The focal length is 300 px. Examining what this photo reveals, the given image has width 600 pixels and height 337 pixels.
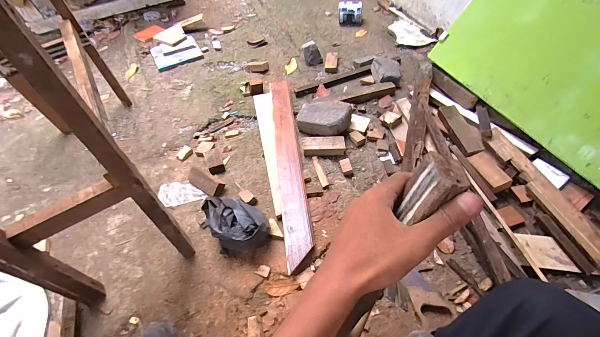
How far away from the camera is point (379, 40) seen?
157.8cm

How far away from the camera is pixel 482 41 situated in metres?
1.098

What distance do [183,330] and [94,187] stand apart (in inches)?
17.07

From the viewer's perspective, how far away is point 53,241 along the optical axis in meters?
1.013

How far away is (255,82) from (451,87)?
0.852 metres

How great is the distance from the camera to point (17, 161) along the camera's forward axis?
1.289 metres

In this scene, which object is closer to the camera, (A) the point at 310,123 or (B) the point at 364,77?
(A) the point at 310,123

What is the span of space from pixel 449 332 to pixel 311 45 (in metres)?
1.336

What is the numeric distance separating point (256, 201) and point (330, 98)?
0.565 meters

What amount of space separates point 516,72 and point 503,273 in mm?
690

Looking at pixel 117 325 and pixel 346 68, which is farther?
pixel 346 68

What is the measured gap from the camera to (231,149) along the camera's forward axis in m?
1.189

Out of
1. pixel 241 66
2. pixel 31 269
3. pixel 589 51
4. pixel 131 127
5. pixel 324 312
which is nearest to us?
pixel 324 312

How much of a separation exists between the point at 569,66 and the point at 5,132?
2.290 metres

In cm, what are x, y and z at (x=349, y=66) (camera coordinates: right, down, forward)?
(24.3, -50.5, 148.2)

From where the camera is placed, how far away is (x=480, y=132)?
1.044 metres

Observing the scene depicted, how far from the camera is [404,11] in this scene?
1692 mm

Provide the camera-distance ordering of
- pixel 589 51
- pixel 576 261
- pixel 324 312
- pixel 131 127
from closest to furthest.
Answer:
pixel 324 312 → pixel 576 261 → pixel 589 51 → pixel 131 127

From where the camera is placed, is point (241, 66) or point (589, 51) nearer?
point (589, 51)

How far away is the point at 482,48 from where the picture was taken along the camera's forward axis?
1.086m

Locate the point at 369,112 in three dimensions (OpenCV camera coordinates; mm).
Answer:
(288, -235, 1250)

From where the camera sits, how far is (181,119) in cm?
135.0

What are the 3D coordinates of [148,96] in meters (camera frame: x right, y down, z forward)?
(-0.738, -0.353, 1.465)
